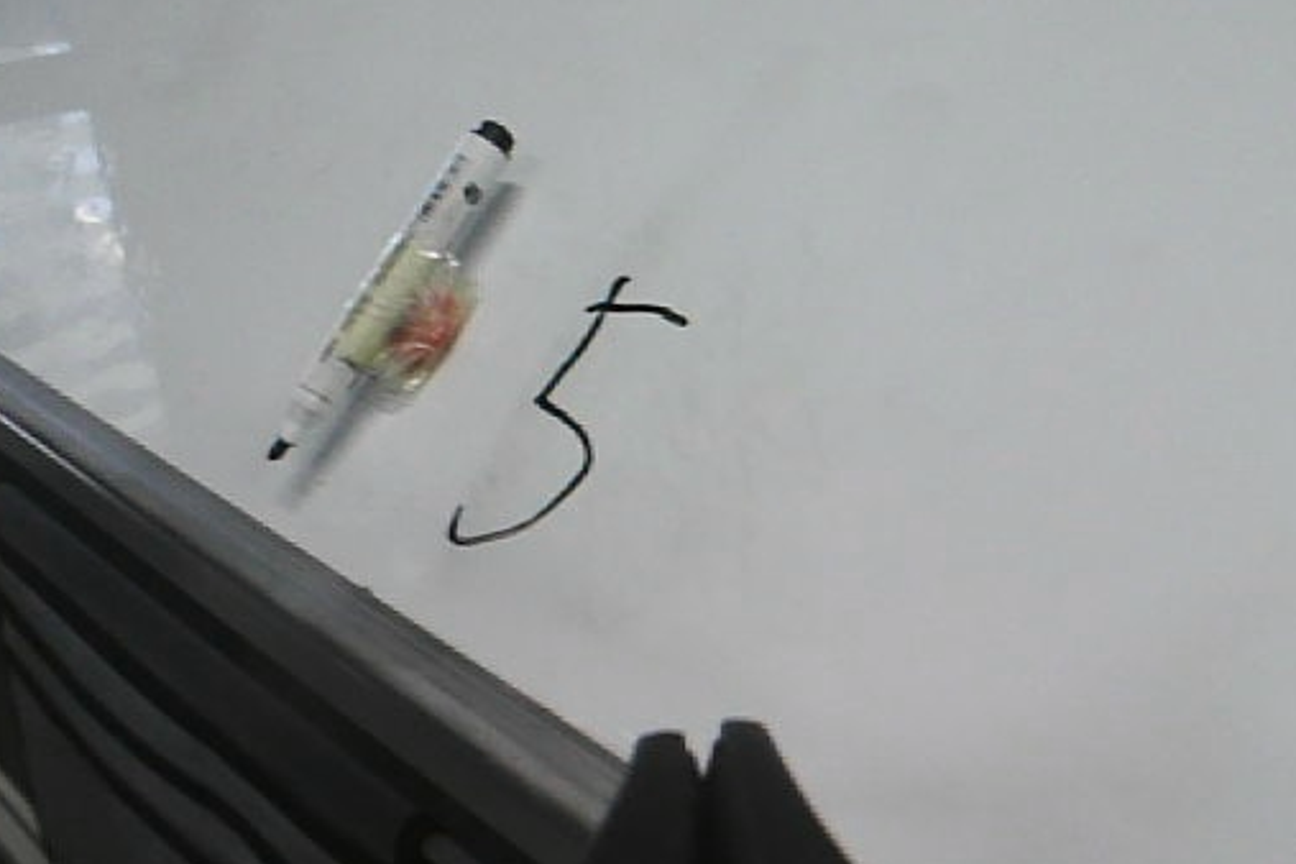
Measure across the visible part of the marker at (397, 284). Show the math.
True size ≈ 13.5 cm
Opposite edges: (286, 454), (503, 125)
Size in the image = √((503 − 286)² + (454 − 125)²) = 394 px
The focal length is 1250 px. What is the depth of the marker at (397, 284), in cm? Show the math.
Depth = focal length × true size ÷ size in the image = 1250 × 13.5 ÷ 394 = 42.8 cm
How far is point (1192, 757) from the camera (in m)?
0.256
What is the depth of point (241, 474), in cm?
44.3
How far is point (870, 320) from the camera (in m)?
0.339
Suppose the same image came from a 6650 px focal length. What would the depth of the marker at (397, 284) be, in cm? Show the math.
Depth = focal length × true size ÷ size in the image = 6650 × 13.5 ÷ 394 = 227.9 cm
